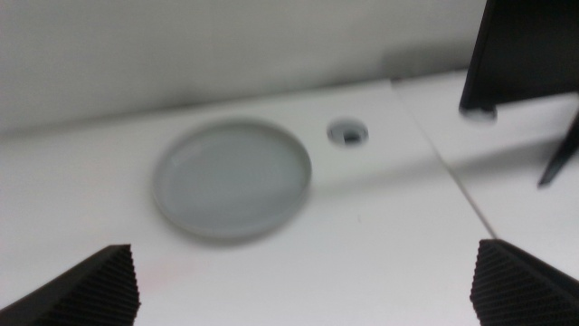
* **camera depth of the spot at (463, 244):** 44 cm
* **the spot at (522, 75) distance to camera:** 44 cm
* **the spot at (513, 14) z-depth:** 38 cm
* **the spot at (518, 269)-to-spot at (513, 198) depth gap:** 39 cm
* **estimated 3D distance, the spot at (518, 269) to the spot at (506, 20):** 35 cm
